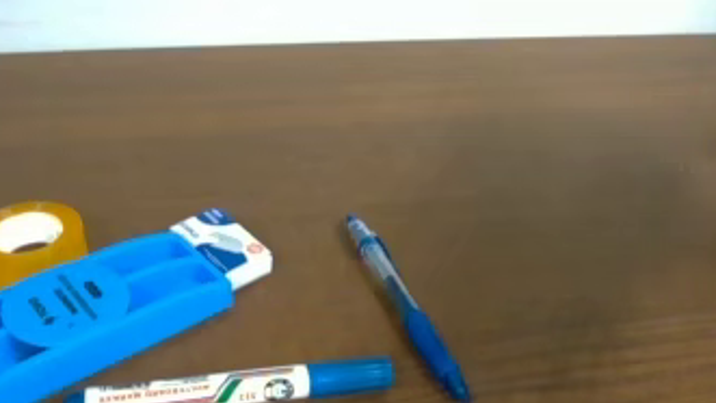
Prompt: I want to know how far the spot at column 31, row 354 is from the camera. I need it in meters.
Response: Roughly 0.282 meters.

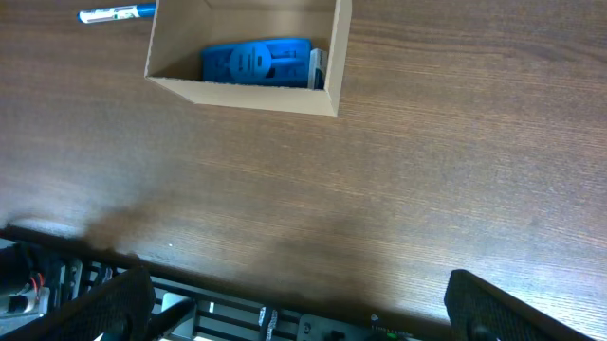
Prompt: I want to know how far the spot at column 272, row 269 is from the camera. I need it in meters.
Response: Roughly 0.381 meters.

